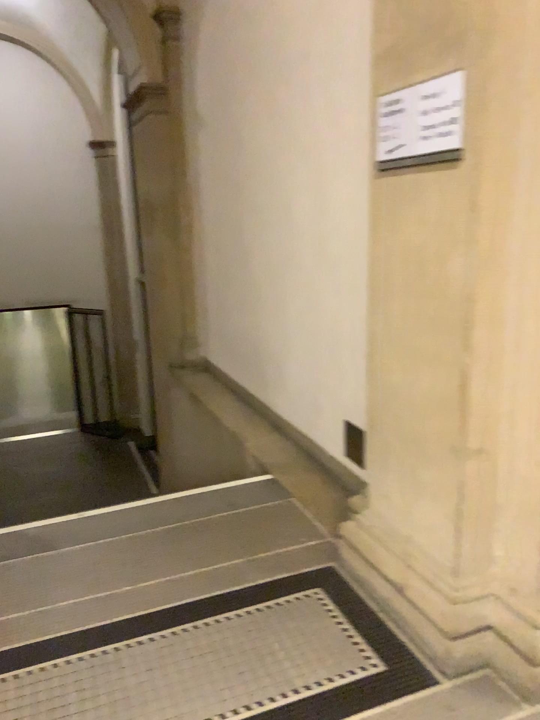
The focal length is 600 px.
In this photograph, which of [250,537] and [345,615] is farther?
[250,537]

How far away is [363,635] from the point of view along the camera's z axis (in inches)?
82.1

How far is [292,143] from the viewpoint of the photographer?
3326 millimetres

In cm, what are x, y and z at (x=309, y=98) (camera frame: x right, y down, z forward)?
(20, -133, 307)

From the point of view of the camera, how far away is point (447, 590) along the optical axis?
1.98m

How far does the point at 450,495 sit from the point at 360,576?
24.1 inches

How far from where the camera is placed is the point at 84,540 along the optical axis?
2768 millimetres

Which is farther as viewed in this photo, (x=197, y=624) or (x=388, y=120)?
(x=197, y=624)

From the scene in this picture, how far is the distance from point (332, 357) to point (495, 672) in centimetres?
168

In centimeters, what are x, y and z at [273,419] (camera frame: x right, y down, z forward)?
(1, 43, 420)

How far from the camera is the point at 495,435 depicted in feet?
6.10

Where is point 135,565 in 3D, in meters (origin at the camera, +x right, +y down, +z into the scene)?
(-0.58, 0.89, 2.56)

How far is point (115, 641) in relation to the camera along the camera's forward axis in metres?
2.11

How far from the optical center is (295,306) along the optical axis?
11.7ft

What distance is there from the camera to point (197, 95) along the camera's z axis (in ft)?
16.4

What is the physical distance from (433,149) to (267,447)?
8.07ft

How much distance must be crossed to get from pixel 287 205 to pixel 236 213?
928 millimetres

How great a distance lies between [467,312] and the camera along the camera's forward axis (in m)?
1.75

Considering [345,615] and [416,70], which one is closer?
[416,70]

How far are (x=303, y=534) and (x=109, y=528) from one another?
927mm

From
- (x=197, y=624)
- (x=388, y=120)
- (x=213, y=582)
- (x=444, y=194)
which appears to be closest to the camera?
(x=444, y=194)

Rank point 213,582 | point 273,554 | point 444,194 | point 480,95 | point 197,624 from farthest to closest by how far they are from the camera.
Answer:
1. point 273,554
2. point 213,582
3. point 197,624
4. point 444,194
5. point 480,95

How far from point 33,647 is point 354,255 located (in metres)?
2.06
